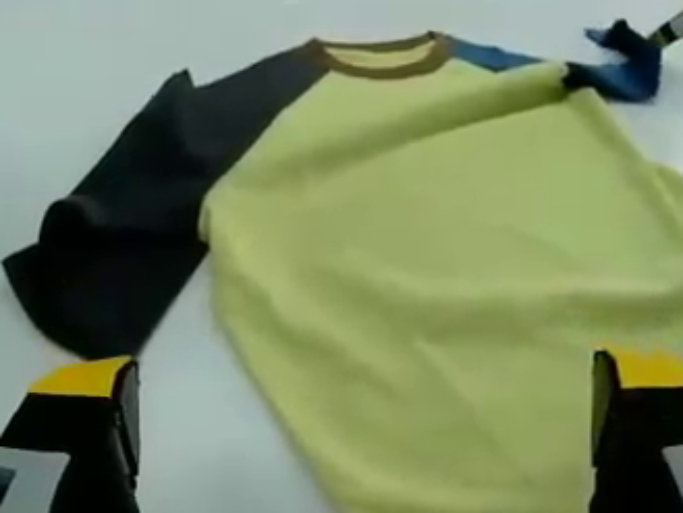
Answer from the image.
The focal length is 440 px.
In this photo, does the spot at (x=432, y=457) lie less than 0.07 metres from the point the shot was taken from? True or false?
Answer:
False.
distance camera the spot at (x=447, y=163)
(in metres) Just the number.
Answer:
0.278
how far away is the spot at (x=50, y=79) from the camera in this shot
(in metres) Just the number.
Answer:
0.320
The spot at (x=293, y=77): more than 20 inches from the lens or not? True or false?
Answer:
False.
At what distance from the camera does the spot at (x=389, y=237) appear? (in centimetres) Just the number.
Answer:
24.1
